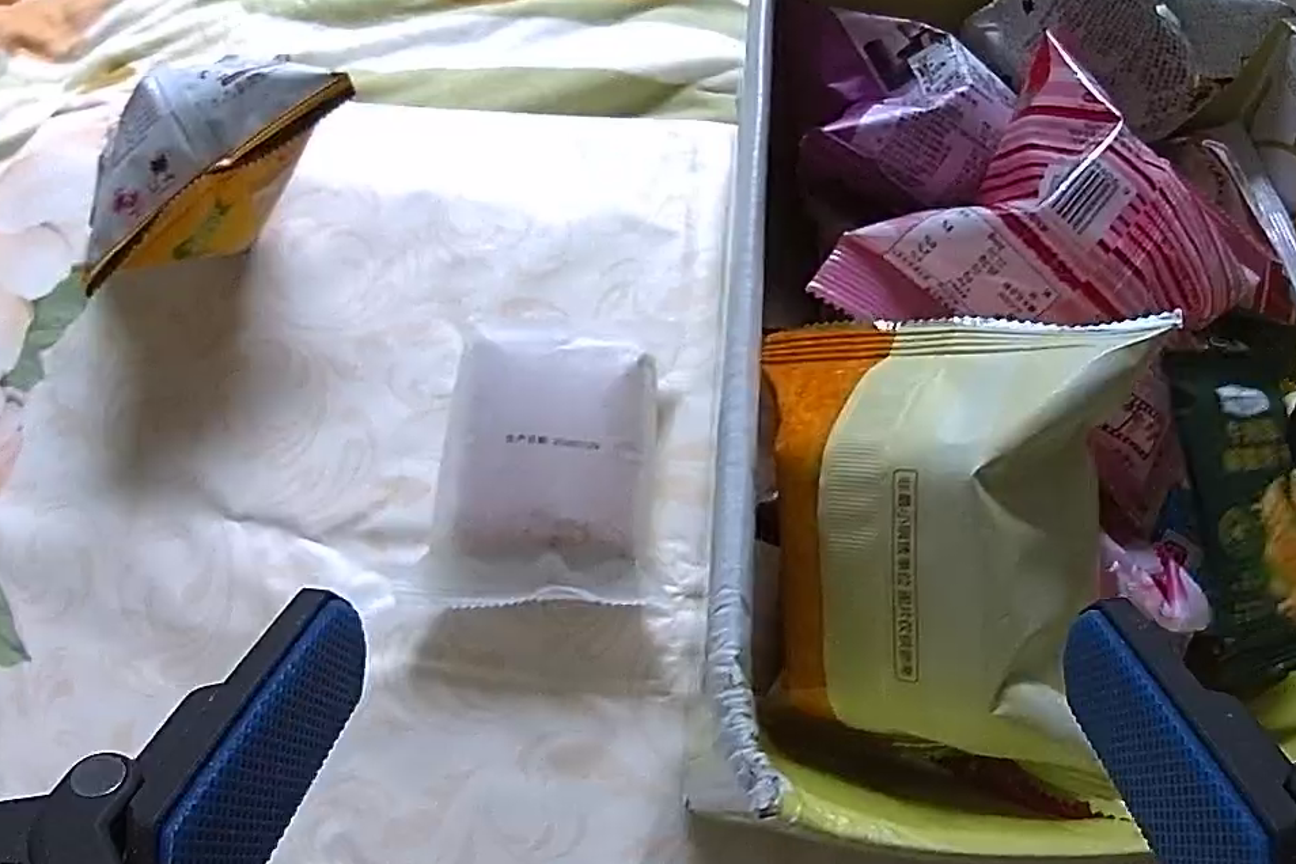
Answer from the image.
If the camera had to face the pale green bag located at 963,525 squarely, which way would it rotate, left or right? right
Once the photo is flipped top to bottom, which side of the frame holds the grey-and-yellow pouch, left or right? left
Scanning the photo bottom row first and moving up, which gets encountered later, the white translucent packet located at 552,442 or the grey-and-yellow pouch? the grey-and-yellow pouch
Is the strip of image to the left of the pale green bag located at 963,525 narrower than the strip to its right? no
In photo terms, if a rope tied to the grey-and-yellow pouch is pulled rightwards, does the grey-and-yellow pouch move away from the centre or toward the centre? toward the centre
